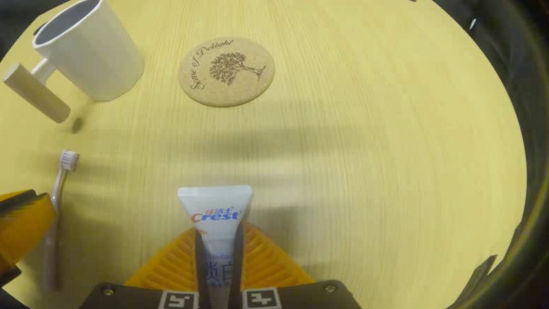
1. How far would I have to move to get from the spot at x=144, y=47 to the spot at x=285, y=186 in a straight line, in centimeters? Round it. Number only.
20
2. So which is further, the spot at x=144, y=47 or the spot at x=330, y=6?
spot at x=330, y=6
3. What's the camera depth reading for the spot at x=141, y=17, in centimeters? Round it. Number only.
21
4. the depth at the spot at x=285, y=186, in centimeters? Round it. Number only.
14
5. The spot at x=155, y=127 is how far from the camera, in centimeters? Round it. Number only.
15
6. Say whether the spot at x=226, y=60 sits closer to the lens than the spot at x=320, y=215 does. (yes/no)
No.
